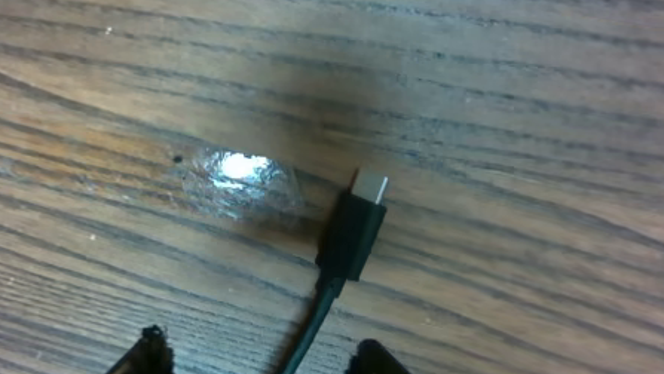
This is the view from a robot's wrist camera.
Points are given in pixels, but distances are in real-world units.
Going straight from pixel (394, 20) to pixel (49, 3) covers 3.5 in.
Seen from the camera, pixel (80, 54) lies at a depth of 4.7 in.
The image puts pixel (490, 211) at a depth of 5.0 in.
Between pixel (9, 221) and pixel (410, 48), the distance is 4.7 in.
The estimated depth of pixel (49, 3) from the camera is 4.7 in.
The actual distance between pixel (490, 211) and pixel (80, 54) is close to 4.5 in.
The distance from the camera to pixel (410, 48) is 4.8 in.
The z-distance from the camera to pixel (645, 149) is 4.9 in.
